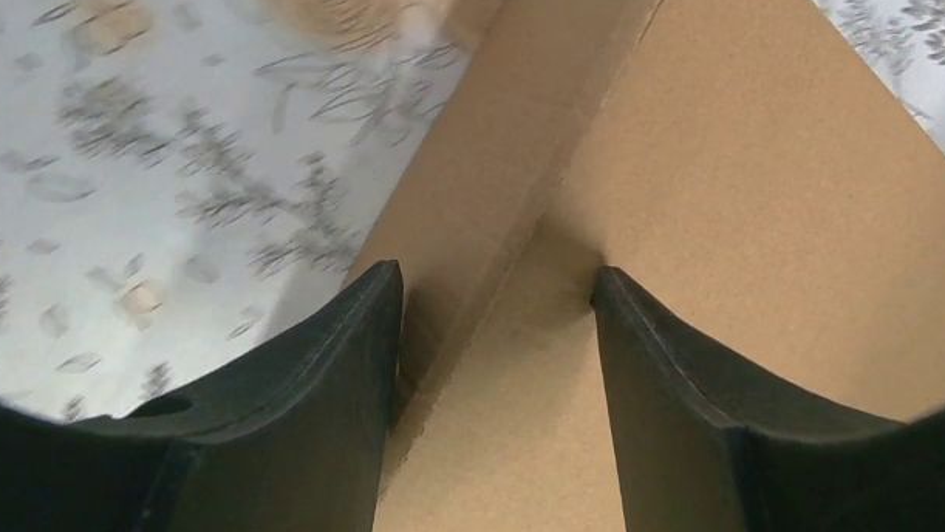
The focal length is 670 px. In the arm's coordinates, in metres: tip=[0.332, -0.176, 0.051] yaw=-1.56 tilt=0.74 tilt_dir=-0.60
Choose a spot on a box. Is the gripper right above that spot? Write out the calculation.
Box: at (675, 139)
Going straight down, the gripper lands at: (502, 280)
Offset right in the picture ~ 0.036 m
Offset up in the picture ~ 0.031 m
Picture right, in the arm's axes = (cos(yaw), sin(yaw)) = (cos(-1.56), sin(-1.56)) = (0.011, -1.000)
Picture up, in the arm's axes = (-sin(yaw), cos(yaw)) = (1.000, 0.011)
Move = offset right * picture right + offset up * picture up = 0.036 * (0.011, -1.000) + 0.031 * (1.000, 0.011) = (0.031, -0.036) m
Goal = tip + move = (0.332, -0.176) + (0.031, -0.036) = (0.363, -0.212) m
Length of the move = sqrt(0.031**2 + (-0.036)**2) = 0.048 m
Lined up (within 0.02 m)? 0.048 >= 0.02, so no
